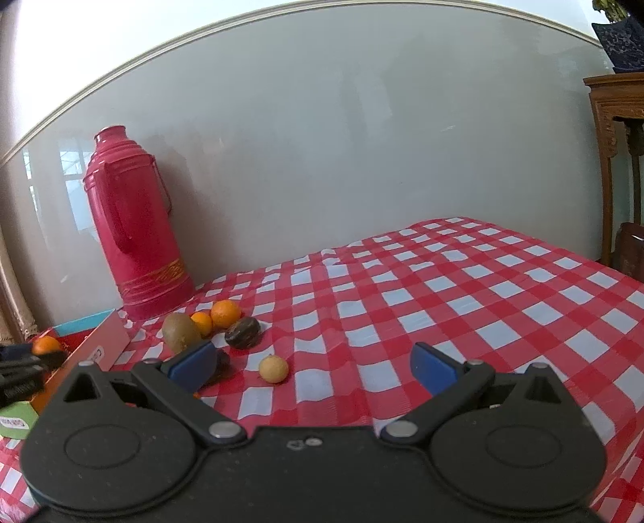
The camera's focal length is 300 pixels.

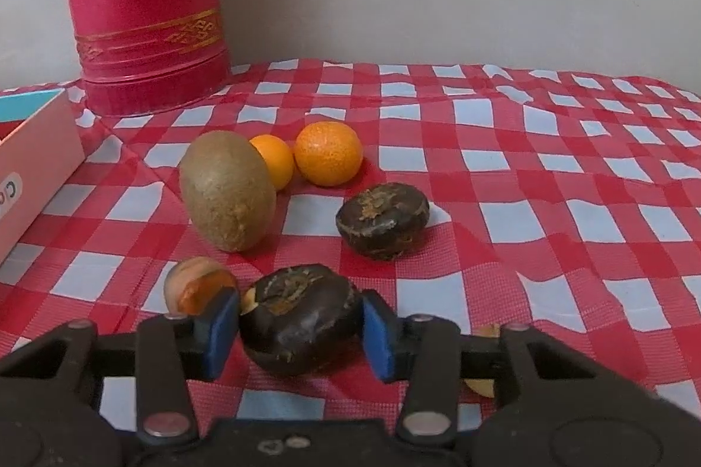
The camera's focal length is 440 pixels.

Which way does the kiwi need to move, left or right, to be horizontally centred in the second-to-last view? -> right
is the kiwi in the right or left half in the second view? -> left
